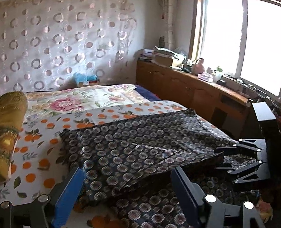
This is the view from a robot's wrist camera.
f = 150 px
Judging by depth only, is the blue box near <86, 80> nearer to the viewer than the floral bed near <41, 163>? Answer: no
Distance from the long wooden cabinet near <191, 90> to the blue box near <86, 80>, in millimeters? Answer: Straight line: 1372 millimeters.
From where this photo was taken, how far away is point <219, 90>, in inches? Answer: Depth: 55.1 inches.
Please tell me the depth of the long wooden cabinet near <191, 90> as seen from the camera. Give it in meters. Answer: It's about 1.681 meters away.
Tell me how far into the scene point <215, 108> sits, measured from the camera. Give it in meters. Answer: Its depth is about 1.477 meters.
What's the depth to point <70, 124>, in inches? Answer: I'd say 14.1 inches.
